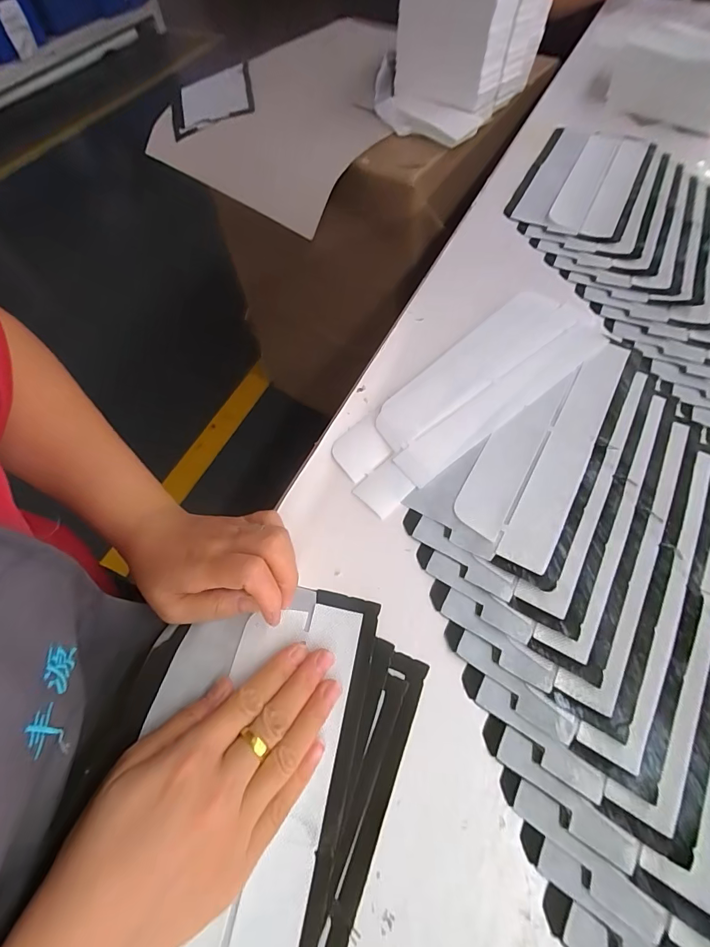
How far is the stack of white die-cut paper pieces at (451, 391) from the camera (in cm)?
33.1
